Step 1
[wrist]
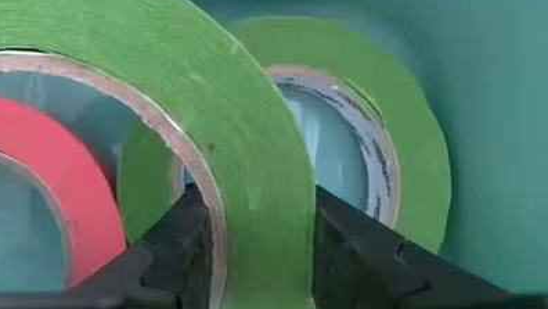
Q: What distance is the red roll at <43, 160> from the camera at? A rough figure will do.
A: 15 centimeters
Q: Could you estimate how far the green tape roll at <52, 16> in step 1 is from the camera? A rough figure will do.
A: 8 centimeters
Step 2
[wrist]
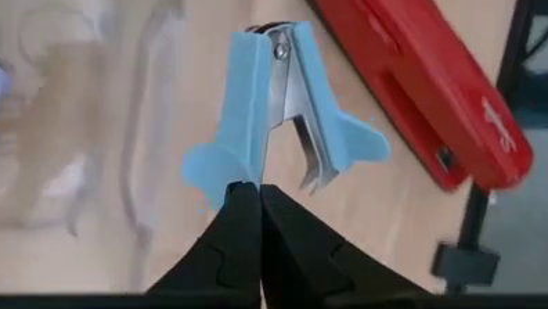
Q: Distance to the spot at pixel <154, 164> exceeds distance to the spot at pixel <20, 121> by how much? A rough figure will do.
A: 3 centimeters
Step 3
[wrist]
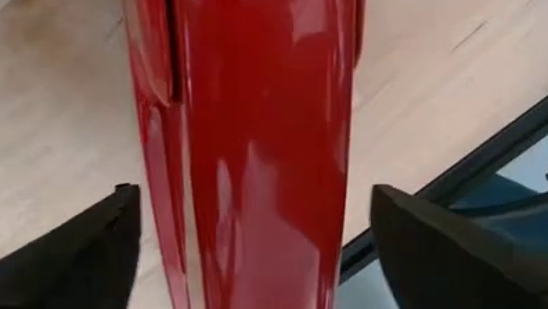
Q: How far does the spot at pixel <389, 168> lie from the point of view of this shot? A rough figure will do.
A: 17 centimeters
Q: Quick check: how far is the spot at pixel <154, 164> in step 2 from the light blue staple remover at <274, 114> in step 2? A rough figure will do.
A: 13 centimeters
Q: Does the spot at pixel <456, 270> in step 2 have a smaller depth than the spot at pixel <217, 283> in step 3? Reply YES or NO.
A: NO
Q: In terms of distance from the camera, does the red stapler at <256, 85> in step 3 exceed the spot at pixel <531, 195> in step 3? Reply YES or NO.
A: NO
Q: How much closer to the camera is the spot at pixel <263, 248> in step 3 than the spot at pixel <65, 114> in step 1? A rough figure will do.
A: 9 centimeters
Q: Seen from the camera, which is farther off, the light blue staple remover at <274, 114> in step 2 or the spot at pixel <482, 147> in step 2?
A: The spot at pixel <482, 147> in step 2
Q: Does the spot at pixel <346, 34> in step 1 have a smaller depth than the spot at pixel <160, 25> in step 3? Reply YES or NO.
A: NO
